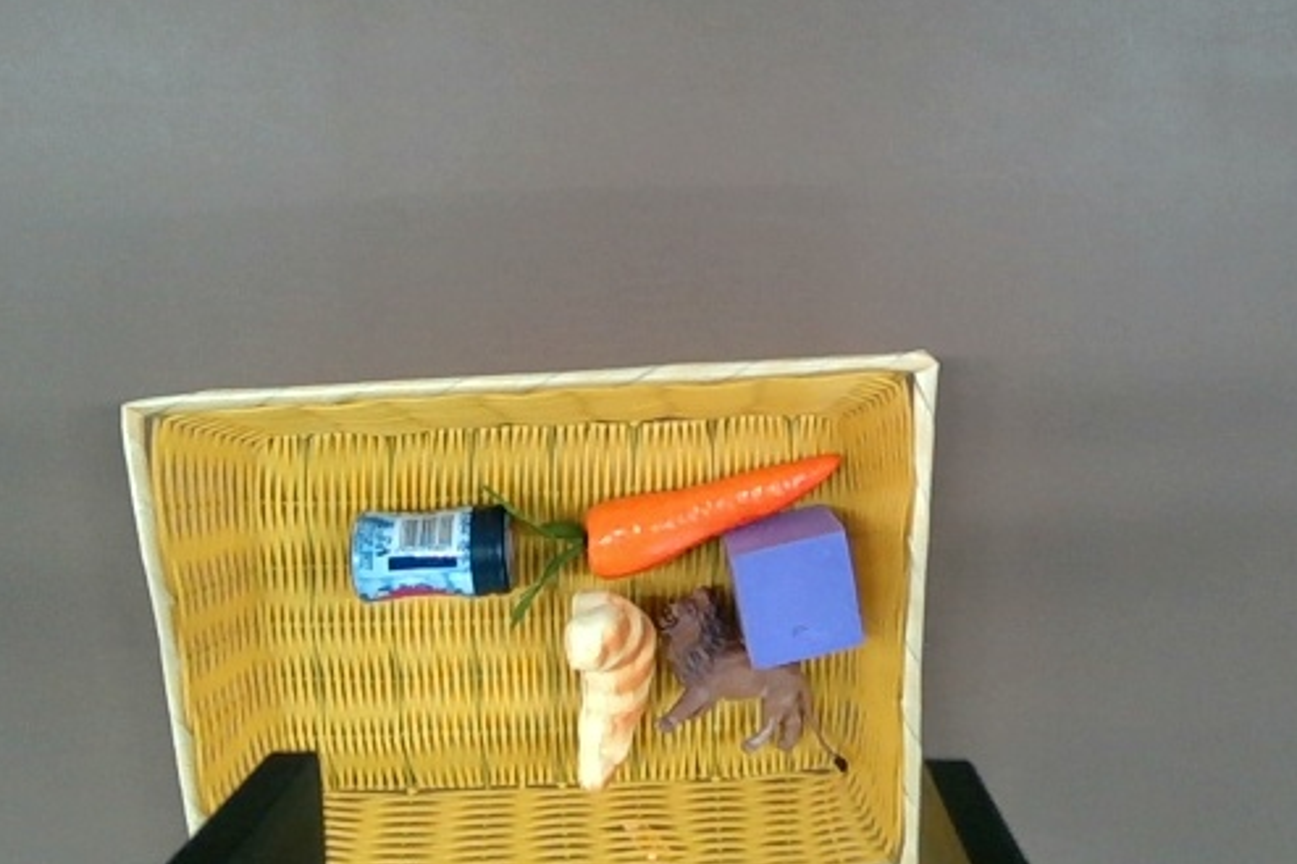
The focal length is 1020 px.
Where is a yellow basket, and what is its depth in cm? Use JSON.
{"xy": [248, 565], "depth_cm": 55.0}
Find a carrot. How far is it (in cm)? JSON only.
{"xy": [707, 516], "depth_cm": 53.2}
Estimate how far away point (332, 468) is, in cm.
54.5
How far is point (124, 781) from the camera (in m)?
0.581
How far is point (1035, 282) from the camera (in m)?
0.547
